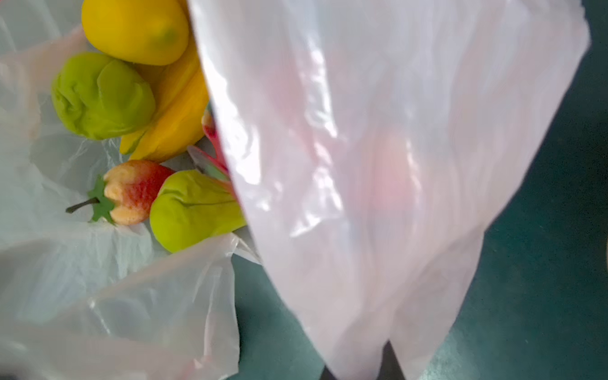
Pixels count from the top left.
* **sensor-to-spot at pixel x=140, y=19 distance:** 10 inches
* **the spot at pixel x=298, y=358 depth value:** 10 inches
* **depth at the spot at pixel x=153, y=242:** 12 inches
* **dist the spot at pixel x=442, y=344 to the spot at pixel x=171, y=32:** 12 inches
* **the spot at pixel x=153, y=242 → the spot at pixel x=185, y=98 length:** 5 inches
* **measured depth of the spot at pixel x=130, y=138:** 12 inches
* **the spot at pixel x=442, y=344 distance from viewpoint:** 8 inches
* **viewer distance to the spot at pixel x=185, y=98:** 11 inches
